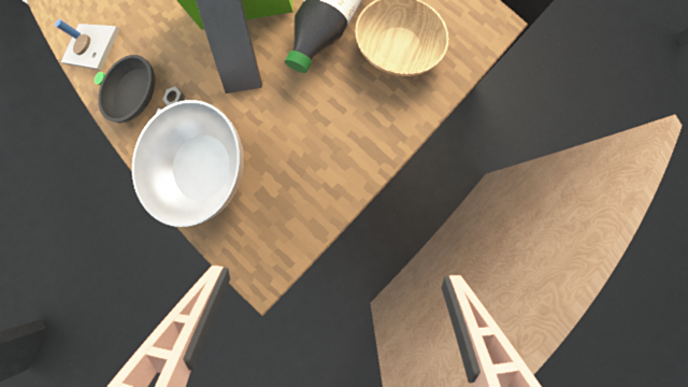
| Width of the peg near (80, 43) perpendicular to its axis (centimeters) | 4 |
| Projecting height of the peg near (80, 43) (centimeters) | 1 |
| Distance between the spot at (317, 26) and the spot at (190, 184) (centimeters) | 25 |
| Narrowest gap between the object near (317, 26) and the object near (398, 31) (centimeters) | 1 |
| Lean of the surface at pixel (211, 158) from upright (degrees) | 90 |
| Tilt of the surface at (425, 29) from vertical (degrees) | 50 |
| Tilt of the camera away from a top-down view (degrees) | 4 |
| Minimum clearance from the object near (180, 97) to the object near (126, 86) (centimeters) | 2 |
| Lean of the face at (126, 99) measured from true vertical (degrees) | 90 |
